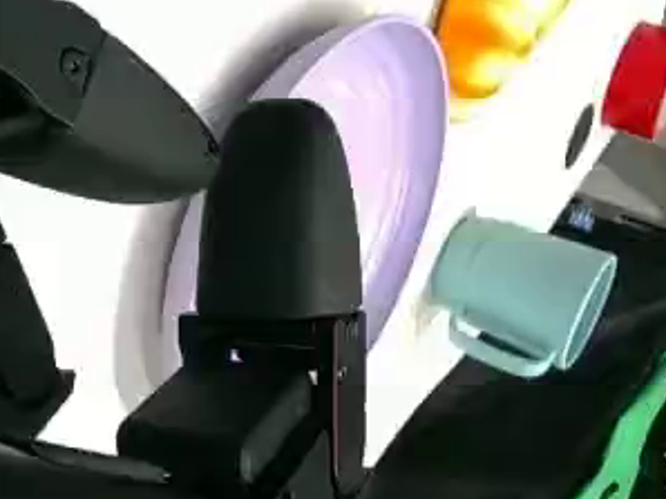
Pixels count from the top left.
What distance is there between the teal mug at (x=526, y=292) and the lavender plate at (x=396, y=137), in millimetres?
About 180 mm.
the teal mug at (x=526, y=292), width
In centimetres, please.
Roughly 11.3 cm.
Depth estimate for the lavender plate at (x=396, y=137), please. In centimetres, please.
Depth: 40.8 cm.
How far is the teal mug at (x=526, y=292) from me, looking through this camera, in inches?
The teal mug at (x=526, y=292) sits about 21.2 in away.
